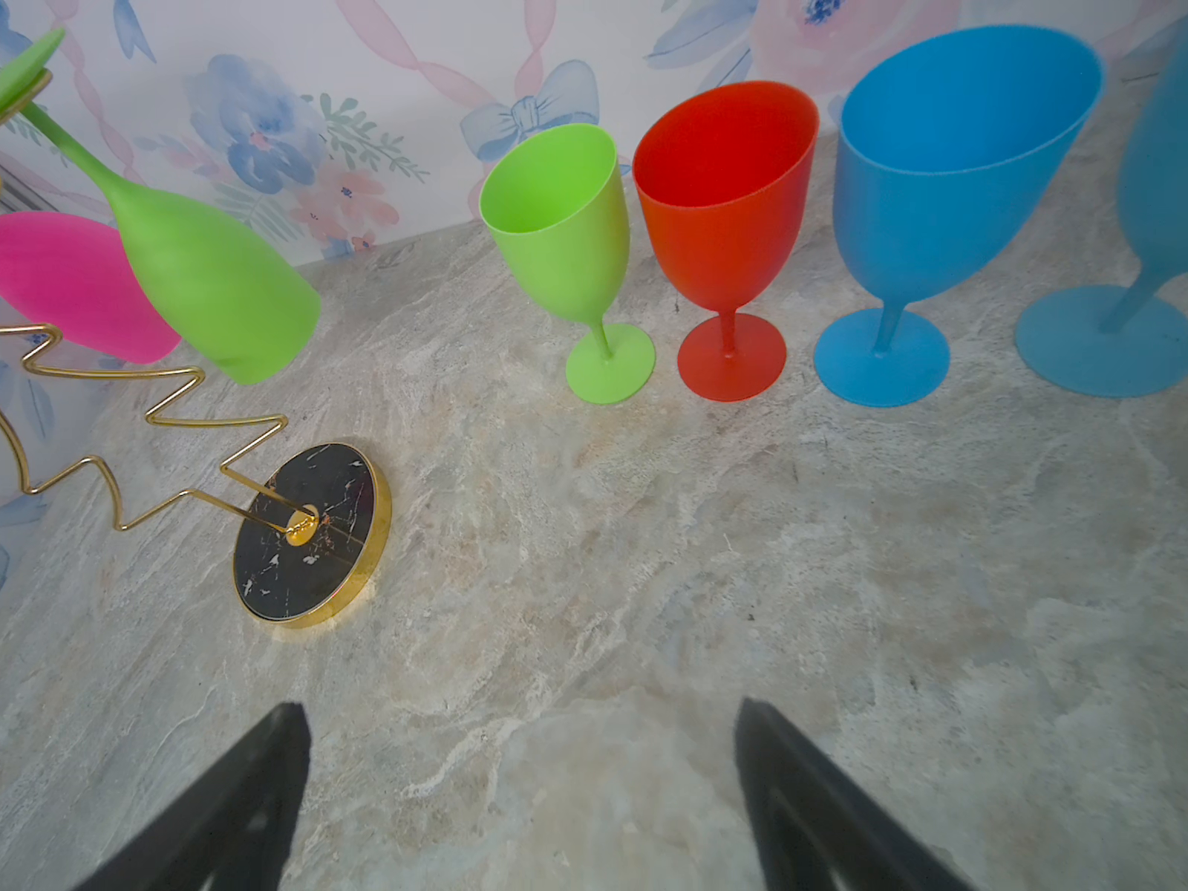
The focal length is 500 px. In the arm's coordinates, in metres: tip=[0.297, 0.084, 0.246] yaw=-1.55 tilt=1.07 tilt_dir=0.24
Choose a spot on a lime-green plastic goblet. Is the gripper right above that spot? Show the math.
Lime-green plastic goblet: at (552, 196)
Going straight down, the gripper lands at: (664, 760)
Error right in the picture ~ -0.009 m
Error up in the picture ~ 0.291 m
Picture right, in the arm's axes = (cos(yaw), sin(yaw)) = (cos(-1.55), sin(-1.55)) = (0.021, -1.000)
Picture up, in the arm's axes = (-sin(yaw), cos(yaw)) = (1.000, 0.021)
Move = error right * picture right + error up * picture up = -0.009 * (0.021, -1.000) + 0.291 * (1.000, 0.021) = (0.291, 0.015) m
Target = tip + move = (0.297, 0.084) + (0.291, 0.015) = (0.588, 0.099) m
Length of the move = sqrt(0.291**2 + 0.015**2) = 0.291 m
Lined up (within 0.02 m)? 0.291 >= 0.02, so no
